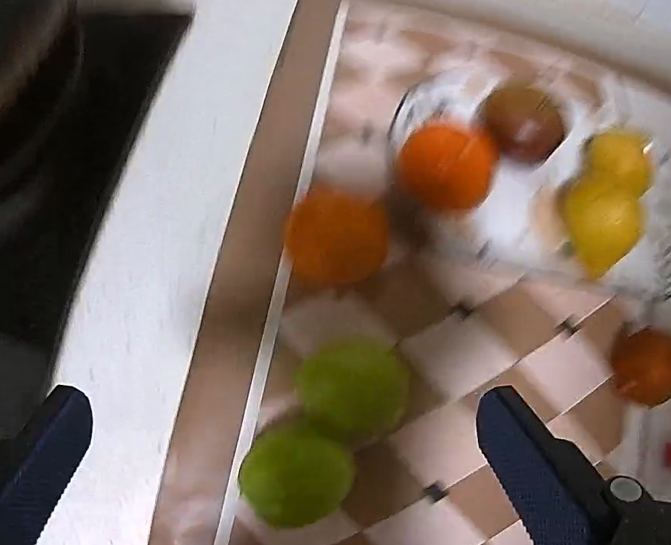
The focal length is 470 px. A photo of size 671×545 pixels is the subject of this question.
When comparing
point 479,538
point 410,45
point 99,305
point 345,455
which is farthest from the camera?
point 410,45

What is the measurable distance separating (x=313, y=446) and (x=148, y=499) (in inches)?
4.58

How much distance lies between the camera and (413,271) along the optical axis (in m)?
0.31

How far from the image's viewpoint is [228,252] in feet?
1.00

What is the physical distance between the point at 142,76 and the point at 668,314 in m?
0.48

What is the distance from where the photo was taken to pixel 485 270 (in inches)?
12.33

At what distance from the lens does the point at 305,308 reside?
0.30 metres

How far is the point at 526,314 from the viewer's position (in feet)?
1.00

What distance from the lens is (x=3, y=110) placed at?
21.0 centimetres

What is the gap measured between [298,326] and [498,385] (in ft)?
0.45

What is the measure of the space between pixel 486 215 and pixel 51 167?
32.7 centimetres

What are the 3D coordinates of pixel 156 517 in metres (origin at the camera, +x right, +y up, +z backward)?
(-0.105, -0.153, -0.246)

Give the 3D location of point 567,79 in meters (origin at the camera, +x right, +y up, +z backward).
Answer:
(0.226, 0.177, -0.381)

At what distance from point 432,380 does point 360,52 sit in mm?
268

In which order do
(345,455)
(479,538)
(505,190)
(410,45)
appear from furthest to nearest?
1. (410,45)
2. (505,190)
3. (479,538)
4. (345,455)

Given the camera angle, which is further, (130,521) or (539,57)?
(539,57)

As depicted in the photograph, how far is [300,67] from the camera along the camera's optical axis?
35.7 cm

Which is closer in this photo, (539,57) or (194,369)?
(194,369)

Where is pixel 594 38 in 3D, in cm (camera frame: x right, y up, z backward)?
(27.8, 23.6, -39.2)

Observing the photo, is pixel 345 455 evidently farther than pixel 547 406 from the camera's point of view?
No

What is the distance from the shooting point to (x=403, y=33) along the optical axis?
380 millimetres

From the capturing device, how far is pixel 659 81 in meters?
0.40

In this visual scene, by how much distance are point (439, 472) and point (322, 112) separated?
26.8 cm
